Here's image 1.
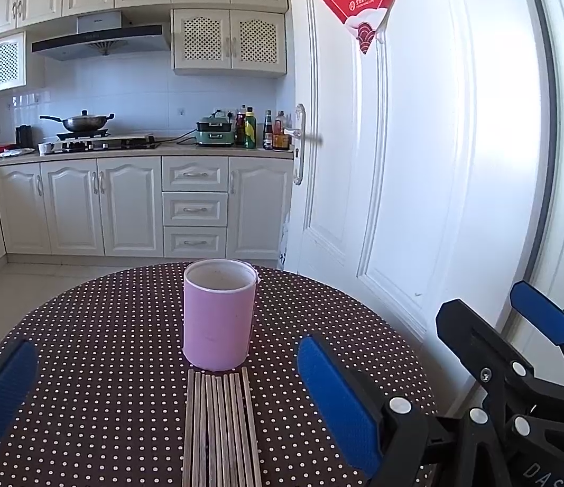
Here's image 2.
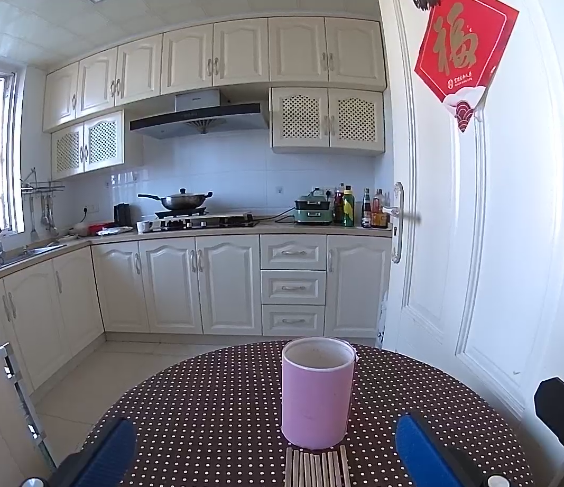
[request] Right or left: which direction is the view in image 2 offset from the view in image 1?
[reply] left
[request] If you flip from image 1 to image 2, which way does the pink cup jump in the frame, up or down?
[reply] down
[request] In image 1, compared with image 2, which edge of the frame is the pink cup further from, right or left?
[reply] right
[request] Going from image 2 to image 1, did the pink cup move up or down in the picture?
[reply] up
